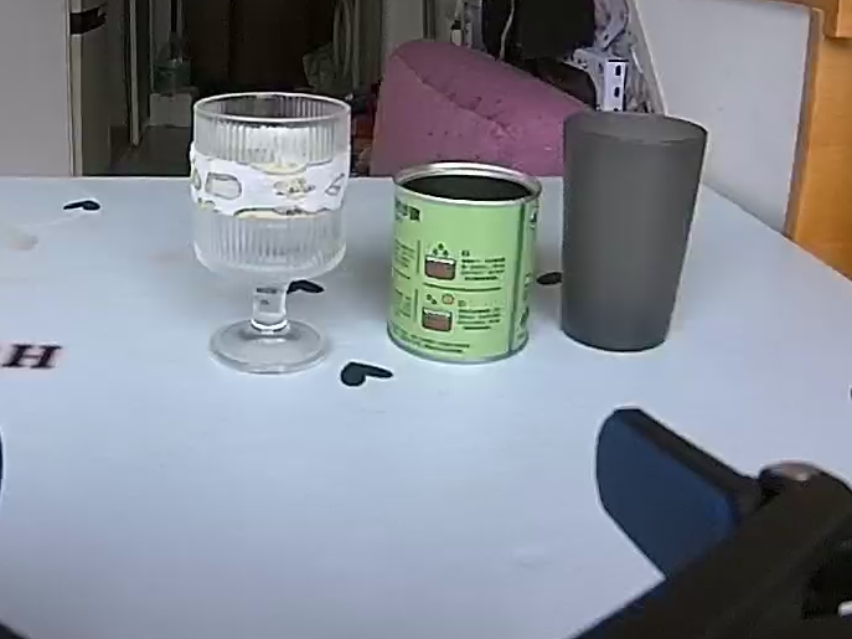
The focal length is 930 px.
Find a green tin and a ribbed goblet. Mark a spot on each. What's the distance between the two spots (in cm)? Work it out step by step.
Green tin: pixel (463, 261), depth ~ 42.6 cm
Ribbed goblet: pixel (270, 223), depth ~ 40.3 cm
Gap in the image plane ~ 9.0 cm
Depth gap = 42.6 - 40.3 = 2.3 cm
Straight-line distance = sqrt(gap in the image plane**2 + depth gap**2) = sqrt(9.0**2 + 2.3**2) = 9.3 cm
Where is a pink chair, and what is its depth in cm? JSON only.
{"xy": [460, 108], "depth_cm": 111.6}
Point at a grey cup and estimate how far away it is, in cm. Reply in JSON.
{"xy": [630, 230], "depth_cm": 42.8}
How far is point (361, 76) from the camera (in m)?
3.779
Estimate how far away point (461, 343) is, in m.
0.436
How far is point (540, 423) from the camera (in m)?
0.384
